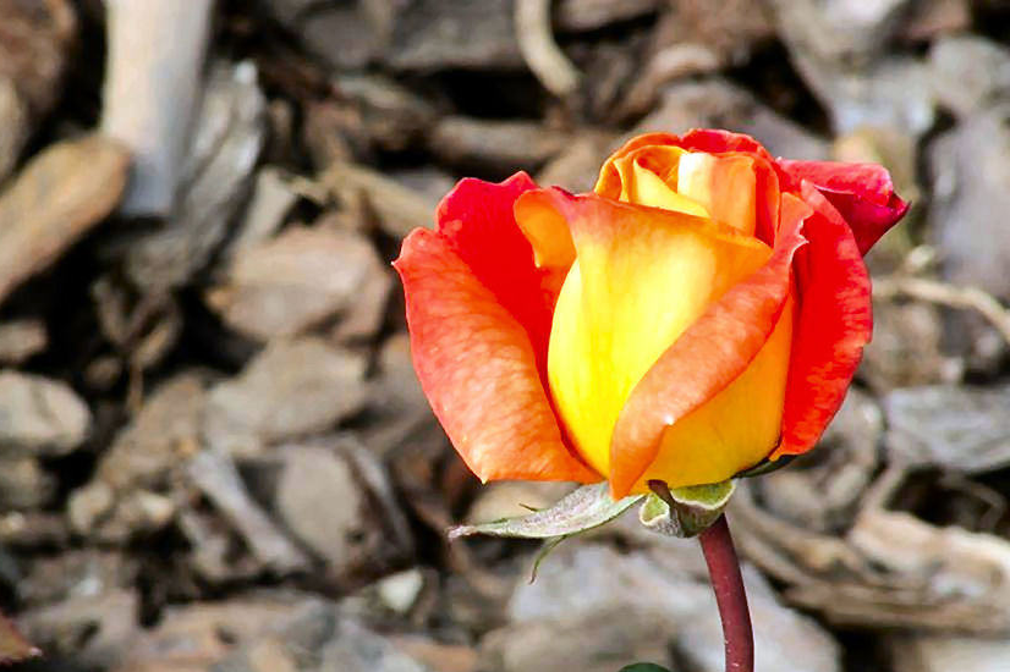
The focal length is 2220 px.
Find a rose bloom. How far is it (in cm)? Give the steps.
Pixel: (645, 310)
Opposite edges: (413, 358), (901, 215)
Apparent size = √((901 - 413)² + (358 - 215)²) = 509 px
Physical size ≈ 6.1 cm
Depth = focal length · physical size / apparent size = 2220 · 6.1 / 509 = 26.6 cm
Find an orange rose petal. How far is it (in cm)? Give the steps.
Pixel: (704, 356)
Opposite edges: (609, 478), (810, 209)
Apparent size = √((810 - 609)² + (478 - 209)²) = 336 px
Physical size ≈ 3.9 cm
Depth = focal length · physical size / apparent size = 2220 · 3.9 / 336 = 25.8 cm
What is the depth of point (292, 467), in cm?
50.1
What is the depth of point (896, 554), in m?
0.478
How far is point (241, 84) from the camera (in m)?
0.563
